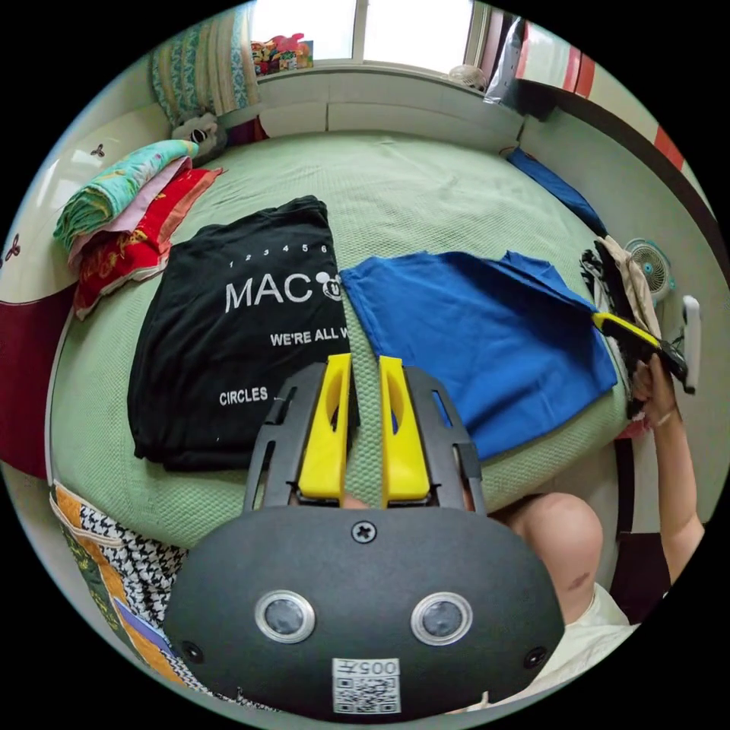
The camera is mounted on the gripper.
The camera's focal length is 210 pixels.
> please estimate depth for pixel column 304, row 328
0.264 meters
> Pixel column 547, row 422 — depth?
0.261 meters
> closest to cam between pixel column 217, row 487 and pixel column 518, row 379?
pixel column 217, row 487
